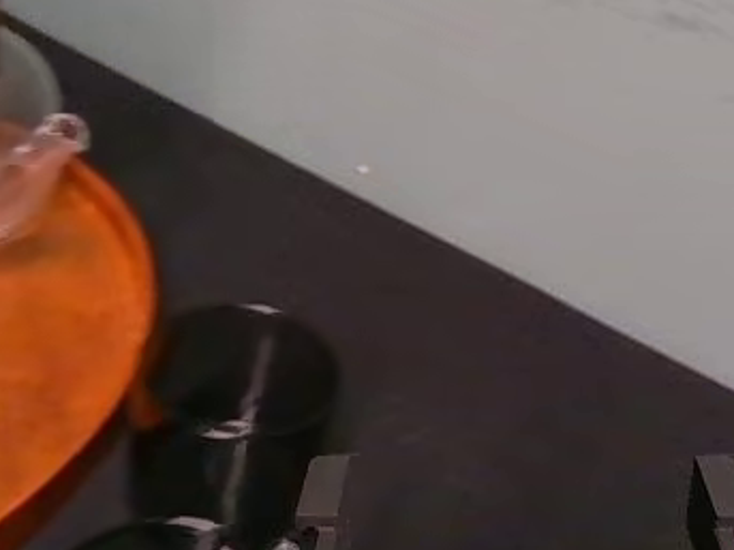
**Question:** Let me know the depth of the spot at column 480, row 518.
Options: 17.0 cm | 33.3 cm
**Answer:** 33.3 cm

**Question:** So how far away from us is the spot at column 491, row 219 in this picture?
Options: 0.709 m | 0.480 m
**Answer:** 0.480 m

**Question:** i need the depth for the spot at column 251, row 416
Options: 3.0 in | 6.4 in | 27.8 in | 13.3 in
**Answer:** 13.3 in

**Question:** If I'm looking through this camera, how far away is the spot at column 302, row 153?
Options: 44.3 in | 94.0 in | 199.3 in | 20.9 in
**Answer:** 20.9 in

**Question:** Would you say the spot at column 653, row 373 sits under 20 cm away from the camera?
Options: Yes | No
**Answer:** No

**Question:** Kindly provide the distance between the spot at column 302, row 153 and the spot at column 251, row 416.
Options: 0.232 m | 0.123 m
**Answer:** 0.232 m

